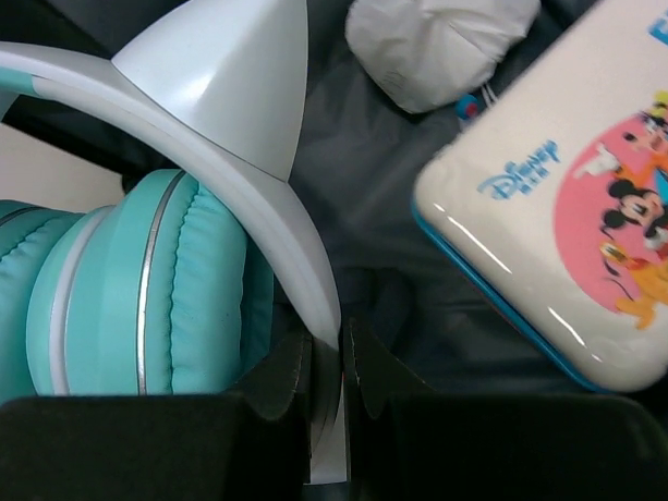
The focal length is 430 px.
I'd like the distance from the camera to the surface at (243,176). No need to be exact.
Answer: around 10 cm
Say how much deeper the surface at (596,153) sits than the surface at (226,227). No need to be exact.
Answer: around 9 cm
Please report how much more distance separates the camera from the surface at (658,145) than from the surface at (130,90). No need to be exact.
Answer: around 9 cm
What's the distance between the surface at (596,153) and the surface at (130,90)? No need to be exact.
Answer: around 19 cm
Give me the depth of the surface at (68,354). No need to be exact.
Answer: around 9 cm
From this vantage point, how far off is the surface at (74,167)? No need to be exact.
Answer: around 50 cm
